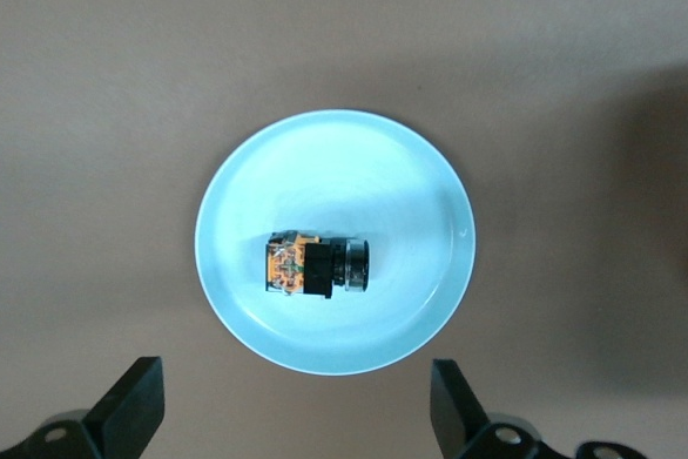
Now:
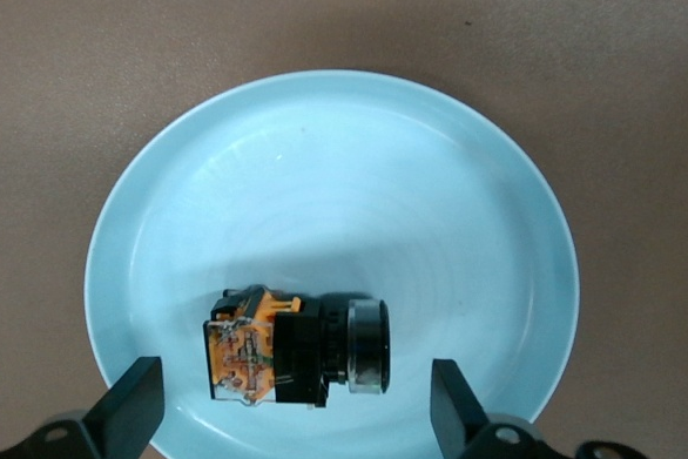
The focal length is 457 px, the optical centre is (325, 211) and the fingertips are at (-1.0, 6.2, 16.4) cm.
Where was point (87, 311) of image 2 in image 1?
[197, 239]
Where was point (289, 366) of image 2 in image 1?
[313, 271]
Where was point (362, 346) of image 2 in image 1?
[353, 263]
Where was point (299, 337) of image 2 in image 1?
[319, 255]
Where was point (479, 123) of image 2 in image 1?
[423, 143]
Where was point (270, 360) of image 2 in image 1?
[302, 268]
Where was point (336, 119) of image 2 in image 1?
[344, 136]
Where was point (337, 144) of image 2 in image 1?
[344, 150]
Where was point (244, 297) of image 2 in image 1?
[286, 235]
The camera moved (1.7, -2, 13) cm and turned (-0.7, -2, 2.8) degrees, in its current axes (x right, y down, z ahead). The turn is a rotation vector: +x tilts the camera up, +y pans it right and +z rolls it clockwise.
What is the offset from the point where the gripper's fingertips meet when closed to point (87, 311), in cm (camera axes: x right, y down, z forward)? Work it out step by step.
In image 1: (197, 239)
Lens distortion: small
With the camera's turn undone = (197, 239) rotated by (0.7, 2, -2.8) degrees = (215, 239)
Parallax in x = 215 − 87 = 128 px
Pixels from centre = 215 − 325 = -110 px
Depth = (focal length × move right − pixels from centre × move ahead) / parallax = (457 × 1.7 − (-110) × 13) / 128 = (776.9 − (-1430)) / 128 = 2206.9 / 128 = 17.2 cm
Right of the camera = (x − centre x) × depth / focal length = (87 − 325) × 17.2 / 457 = -9.0 cm
Down from the camera = (y − centre y) × depth / focal length = (311 − 211) × 17.2 / 457 = 3.8 cm
From the fingertips = (right, down, depth) − fingertips = (-9.0, 3.8, 17.2) − (-1.0, 6.2, 16.4) = (-8.0, -2.4, 0.8) cm
Between the fingers? no
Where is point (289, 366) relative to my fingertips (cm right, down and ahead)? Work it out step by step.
In image 1: (313, 271)
Lens distortion: small
With the camera's turn undone = (313, 271) rotated by (0.7, 2, -2.8) degrees = (332, 265)
Parallax in y = 265 − 366 = -101 px
Pixels from centre = 265 − 211 = 54 px
Depth = (focal length × move down − pixels from centre × move ahead) / parallax = (457 × (-2) − 54 × 13) / (-101) = (-914 − 702) / (-101) = -1616 / (-101) = 16.0 cm
Right of the camera = (x − centre x) × depth / focal length = (289 − 325) × 16.0 / 457 = -1.3 cm
Down from the camera = (y − centre y) × depth / focal length = (366 − 211) × 16.0 / 457 = 5.4 cm
From the fingertips = (right, down, depth) − fingertips = (-1.3, 5.4, 16.0) − (-1.0, 6.2, 16.4) = (-0.3, -0.8, -0.4) cm
Between the fingers? yes
